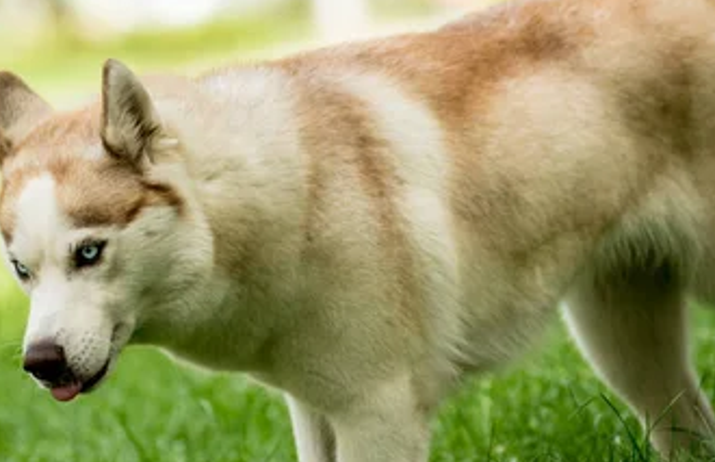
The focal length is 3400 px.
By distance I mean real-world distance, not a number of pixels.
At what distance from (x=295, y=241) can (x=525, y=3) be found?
128cm

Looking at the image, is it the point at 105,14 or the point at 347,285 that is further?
the point at 105,14

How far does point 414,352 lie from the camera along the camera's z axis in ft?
25.6

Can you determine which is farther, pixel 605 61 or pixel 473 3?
pixel 473 3

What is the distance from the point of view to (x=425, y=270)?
7.84 meters

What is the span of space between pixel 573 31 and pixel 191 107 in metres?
1.05

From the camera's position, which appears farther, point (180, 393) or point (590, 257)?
point (180, 393)

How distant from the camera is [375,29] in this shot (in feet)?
125

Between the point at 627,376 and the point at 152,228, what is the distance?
209 centimetres

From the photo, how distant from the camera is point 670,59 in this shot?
816 cm

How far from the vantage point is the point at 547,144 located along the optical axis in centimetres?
812

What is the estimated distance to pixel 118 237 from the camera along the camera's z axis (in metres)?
7.22

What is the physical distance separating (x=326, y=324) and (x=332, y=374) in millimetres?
114

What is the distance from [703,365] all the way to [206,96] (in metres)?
2.82

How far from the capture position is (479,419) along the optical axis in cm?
1013

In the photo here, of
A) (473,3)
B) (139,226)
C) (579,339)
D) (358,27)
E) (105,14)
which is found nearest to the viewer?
(139,226)

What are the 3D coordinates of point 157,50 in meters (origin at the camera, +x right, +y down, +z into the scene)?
(-2.59, -2.33, 43.95)

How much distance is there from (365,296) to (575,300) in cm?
149

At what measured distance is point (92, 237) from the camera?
719 cm

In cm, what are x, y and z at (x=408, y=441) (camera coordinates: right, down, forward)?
(12, 48, 771)

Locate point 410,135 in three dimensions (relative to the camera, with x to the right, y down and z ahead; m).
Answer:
(0.12, -0.22, 8.00)

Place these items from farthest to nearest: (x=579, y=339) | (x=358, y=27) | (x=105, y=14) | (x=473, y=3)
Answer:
(x=105, y=14) > (x=473, y=3) > (x=358, y=27) > (x=579, y=339)

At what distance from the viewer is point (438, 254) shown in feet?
25.8
